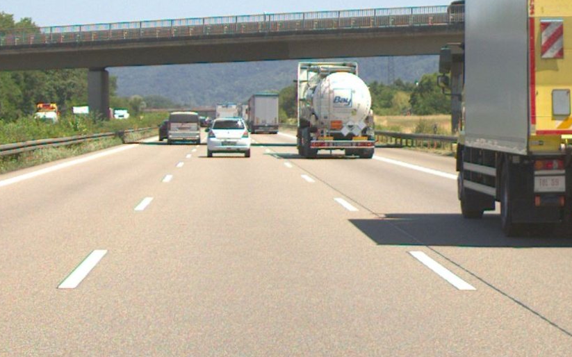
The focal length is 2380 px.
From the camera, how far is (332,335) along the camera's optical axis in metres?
16.4

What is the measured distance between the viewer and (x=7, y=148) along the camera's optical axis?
6441cm

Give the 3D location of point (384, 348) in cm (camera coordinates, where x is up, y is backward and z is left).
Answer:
(-109, -1549, -64)

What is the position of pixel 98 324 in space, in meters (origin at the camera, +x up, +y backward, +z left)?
(-1.04, -16.96, 1.33)

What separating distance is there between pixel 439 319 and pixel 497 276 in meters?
4.67

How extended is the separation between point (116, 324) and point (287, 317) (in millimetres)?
1417

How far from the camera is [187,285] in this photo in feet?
68.4

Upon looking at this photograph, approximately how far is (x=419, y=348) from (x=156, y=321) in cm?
256

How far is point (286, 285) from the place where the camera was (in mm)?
20910

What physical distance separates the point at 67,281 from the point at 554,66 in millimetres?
7410

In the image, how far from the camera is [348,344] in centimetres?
1582

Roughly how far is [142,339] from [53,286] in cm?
471

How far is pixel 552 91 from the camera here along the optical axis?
26586mm

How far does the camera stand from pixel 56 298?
19.5 m

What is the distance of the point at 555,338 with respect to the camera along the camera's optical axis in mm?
16299

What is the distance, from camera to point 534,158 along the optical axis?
3016 centimetres

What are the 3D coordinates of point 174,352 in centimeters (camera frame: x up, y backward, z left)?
(-110, -1511, 71)

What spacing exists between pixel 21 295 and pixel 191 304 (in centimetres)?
154
